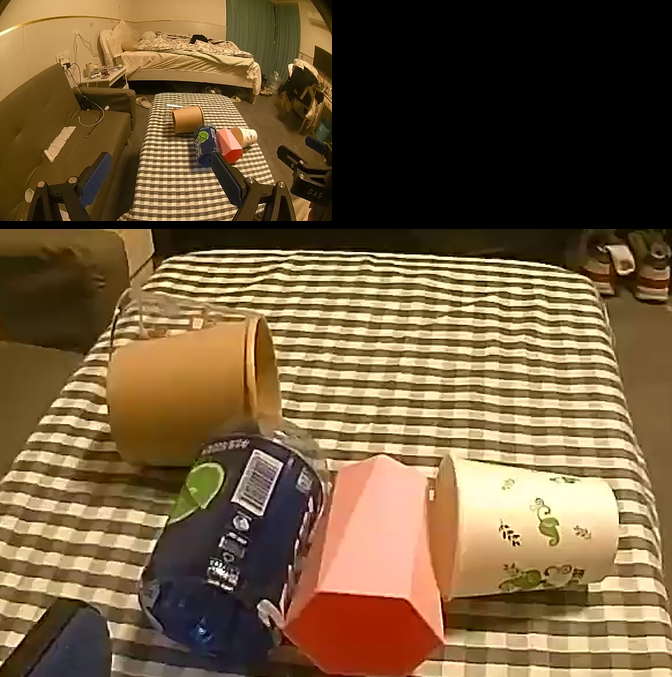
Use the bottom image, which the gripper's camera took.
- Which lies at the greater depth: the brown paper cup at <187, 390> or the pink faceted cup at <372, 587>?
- the brown paper cup
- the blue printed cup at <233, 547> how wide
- around 6.3 centimeters
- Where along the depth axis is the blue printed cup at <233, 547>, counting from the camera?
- around 29.5 centimeters
